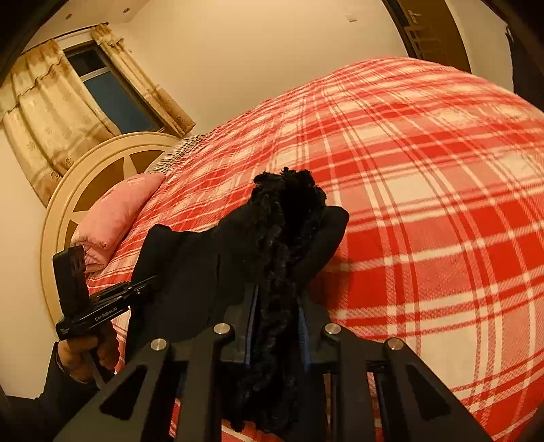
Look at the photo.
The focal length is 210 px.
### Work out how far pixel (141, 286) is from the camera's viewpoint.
8.9 inches

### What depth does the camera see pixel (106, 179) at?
41.0 inches

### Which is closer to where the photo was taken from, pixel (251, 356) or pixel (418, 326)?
pixel (251, 356)

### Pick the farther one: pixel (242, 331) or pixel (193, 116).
pixel (193, 116)

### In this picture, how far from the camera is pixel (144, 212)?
31.0 inches

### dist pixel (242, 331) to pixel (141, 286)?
8.6 inches

